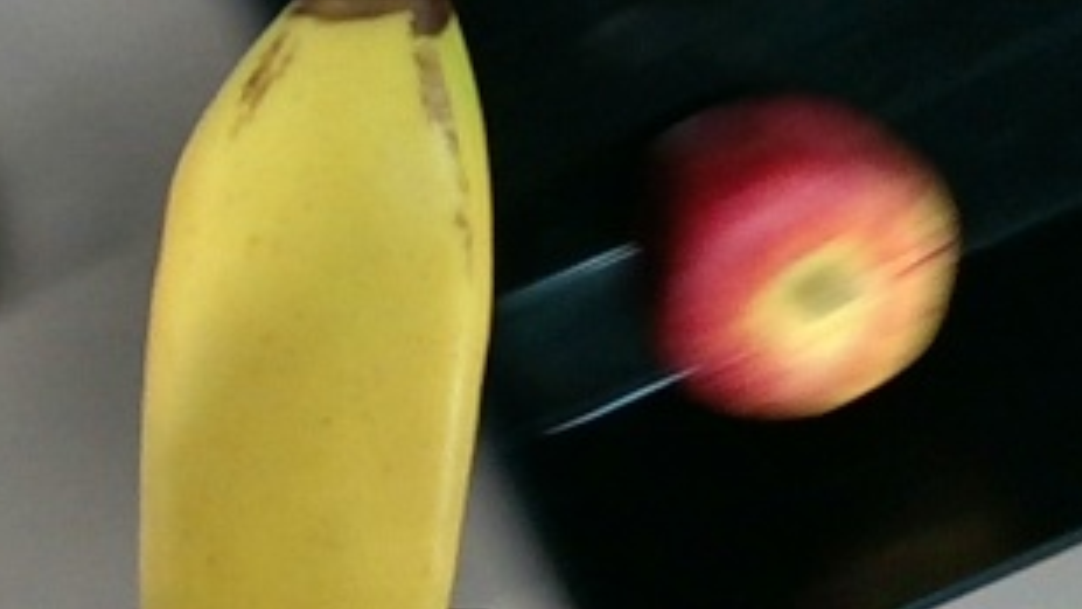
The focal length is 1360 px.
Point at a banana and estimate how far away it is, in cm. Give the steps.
Position in the image: (323, 253)
Endpoints: (144, 459), (469, 486)
Size in the image = sqrt((469 - 144)**2 + (486 - 459)**2) = 326 px
Physical size ~ 3.2 cm
Depth = focal length * physical size / size in the image = 1360 * 3.2 / 326 = 13.3 cm
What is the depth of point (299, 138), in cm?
12.8
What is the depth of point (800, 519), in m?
0.331
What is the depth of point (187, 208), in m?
0.132
